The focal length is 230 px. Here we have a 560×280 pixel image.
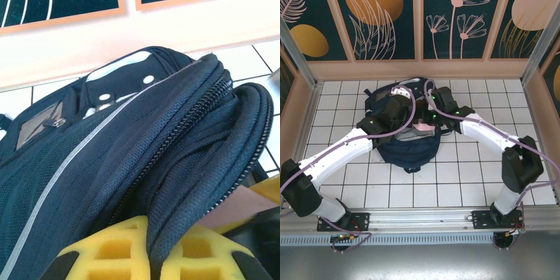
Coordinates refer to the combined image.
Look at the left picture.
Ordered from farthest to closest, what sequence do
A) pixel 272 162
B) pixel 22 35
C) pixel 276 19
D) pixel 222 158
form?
pixel 276 19 → pixel 22 35 → pixel 272 162 → pixel 222 158

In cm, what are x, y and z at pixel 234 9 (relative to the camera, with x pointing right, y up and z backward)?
(19.8, 27.3, -46.9)

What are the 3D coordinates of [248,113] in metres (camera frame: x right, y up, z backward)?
(0.038, 0.009, -0.078)

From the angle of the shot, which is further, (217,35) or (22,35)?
(217,35)

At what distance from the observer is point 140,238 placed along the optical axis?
0.071 metres

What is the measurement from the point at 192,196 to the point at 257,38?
23.14 inches

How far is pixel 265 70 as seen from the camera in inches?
18.69

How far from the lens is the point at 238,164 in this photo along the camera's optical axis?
71 mm

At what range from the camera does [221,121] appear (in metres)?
0.086

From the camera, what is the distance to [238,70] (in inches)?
18.93

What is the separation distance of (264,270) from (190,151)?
1.65 inches

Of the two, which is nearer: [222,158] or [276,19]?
[222,158]

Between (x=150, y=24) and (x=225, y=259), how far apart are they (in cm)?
48.6

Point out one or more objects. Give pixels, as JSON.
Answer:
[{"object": "bag", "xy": [112, 145]}]

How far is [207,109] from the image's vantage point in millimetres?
87

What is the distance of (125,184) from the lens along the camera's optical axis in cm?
8.9

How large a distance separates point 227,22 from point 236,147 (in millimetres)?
516

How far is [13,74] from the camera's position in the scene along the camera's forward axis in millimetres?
495
